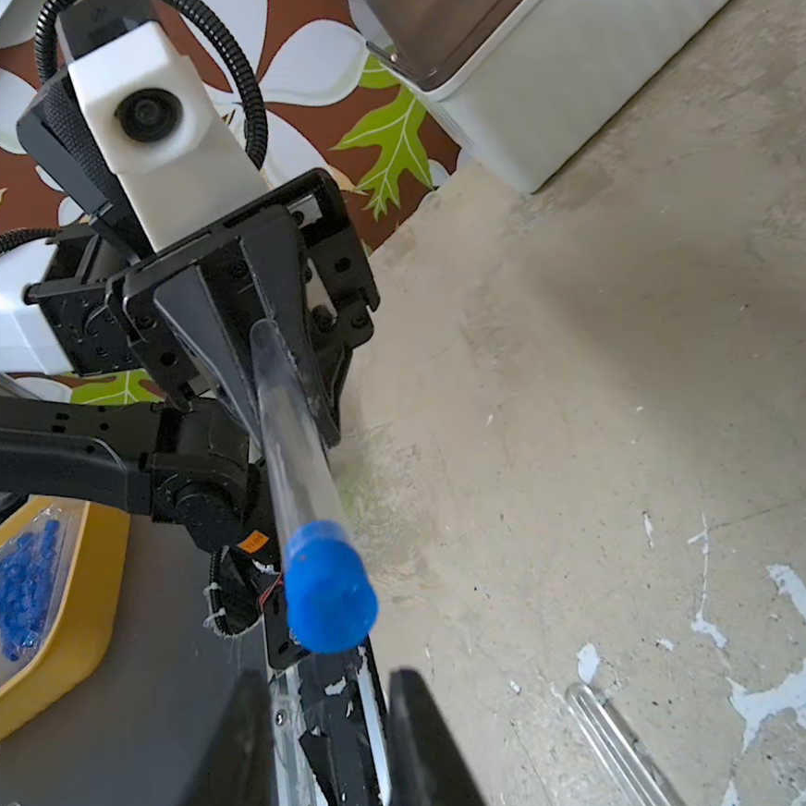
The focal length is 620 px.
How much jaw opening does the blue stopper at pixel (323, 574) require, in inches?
0.6 in

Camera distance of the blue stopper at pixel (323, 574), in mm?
110 mm

